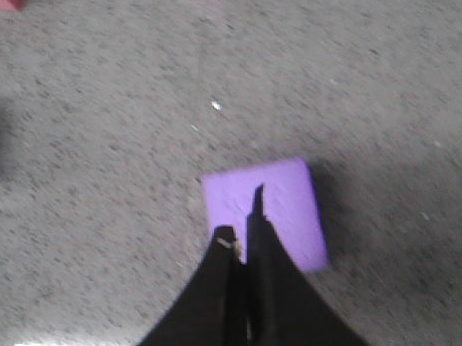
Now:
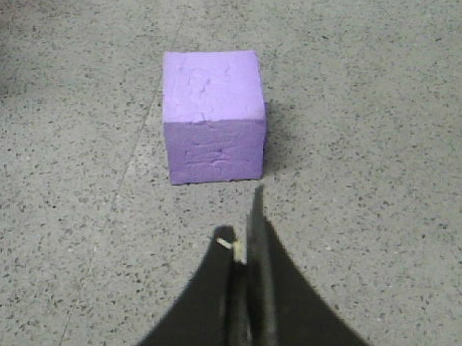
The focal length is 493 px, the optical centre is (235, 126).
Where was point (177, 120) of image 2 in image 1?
hidden
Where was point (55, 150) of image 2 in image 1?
[103, 255]
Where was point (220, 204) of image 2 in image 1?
hidden
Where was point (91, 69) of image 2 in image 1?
[116, 137]
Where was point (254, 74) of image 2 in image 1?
[308, 199]
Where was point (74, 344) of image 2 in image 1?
out of view
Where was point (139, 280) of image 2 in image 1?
out of view
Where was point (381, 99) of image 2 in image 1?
[443, 144]
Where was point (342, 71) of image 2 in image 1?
[397, 105]
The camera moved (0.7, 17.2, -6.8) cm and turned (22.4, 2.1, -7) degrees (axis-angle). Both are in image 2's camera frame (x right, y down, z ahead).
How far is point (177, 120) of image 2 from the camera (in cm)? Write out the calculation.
Same point in image 1: hidden, so can't triangulate
Depth ≈ 27.2 cm
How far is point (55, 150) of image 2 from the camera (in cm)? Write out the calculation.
Same point in image 1: (103, 255)
Lens distortion: small
Without the rotation = (103, 255) rotated by (-22.4, -2.1, 7) degrees = (22, 477)
Shift in y = 477 - 150 = 327 px
Pixels from centre = 477 - 126 = 351 px
Depth = (focal length · move down - pixels from centre · move ahead) / shift = (493 · 17.2 - 351 · (-6.8)) / 327 = (8479.6 - (-2386.8)) / 327 = 10866.4 / 327 = 33.2 cm
